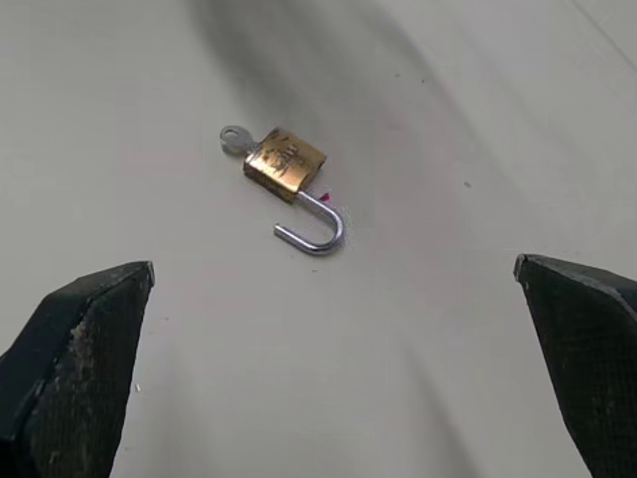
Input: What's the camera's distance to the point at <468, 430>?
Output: around 182 mm
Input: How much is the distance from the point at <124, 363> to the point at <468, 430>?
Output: around 134 mm
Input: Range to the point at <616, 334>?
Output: around 76 mm
